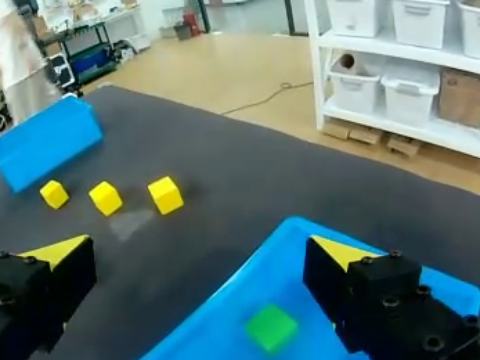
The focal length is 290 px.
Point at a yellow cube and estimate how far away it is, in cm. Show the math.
Pixel: (165, 193)
Edges: (158, 180), (173, 210)
Apparent size = sqrt((173 - 158)**2 + (210 - 180)**2) = 34 px
Real size ~ 4.1 cm
Depth = focal length * real size / apparent size = 290 * 4.1 / 34 = 35.0 cm
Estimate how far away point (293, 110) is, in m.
1.888
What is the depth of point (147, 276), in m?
0.281
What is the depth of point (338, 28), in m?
1.286
